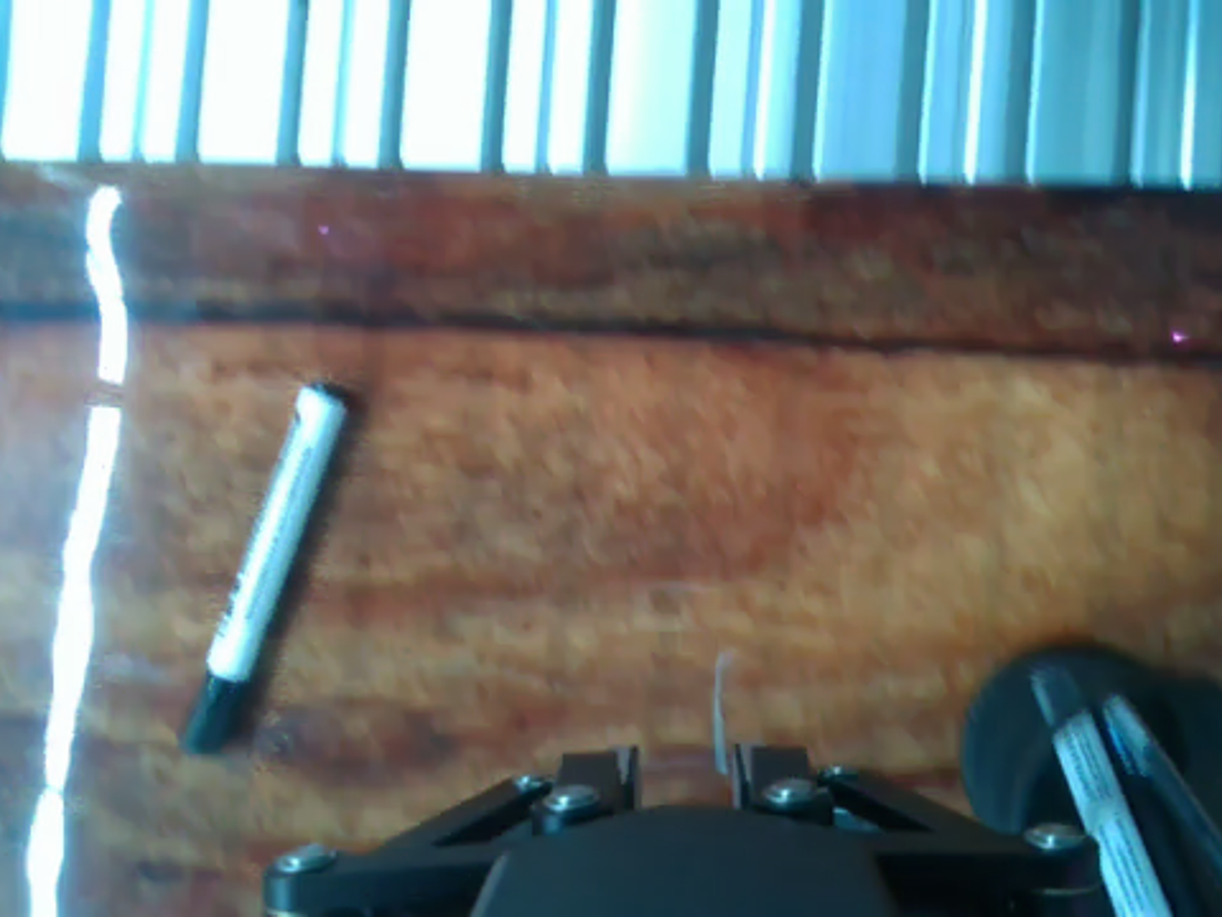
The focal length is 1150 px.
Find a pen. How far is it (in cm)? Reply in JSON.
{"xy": [319, 408], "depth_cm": 43.9}
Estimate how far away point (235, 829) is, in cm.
44.1
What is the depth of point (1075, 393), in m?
0.430
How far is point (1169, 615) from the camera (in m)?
0.426
